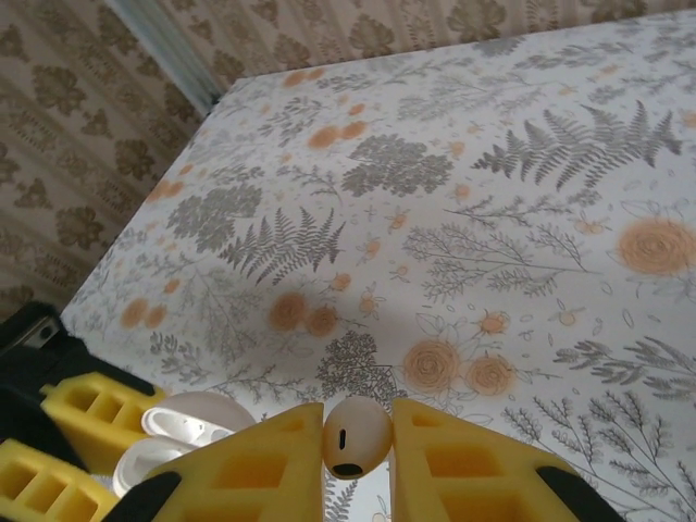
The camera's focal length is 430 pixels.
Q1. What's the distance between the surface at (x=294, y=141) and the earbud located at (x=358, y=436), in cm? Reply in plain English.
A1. That's roughly 50.8 cm.

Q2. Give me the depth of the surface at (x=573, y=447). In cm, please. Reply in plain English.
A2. The camera is 24.3 cm from the surface at (x=573, y=447).

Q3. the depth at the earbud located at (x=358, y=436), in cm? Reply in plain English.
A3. Looks like 8.2 cm.

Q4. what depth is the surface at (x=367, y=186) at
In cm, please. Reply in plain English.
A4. Somewhere near 44.2 cm.

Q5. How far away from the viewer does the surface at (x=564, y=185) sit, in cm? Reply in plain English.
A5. 34.3 cm or so.

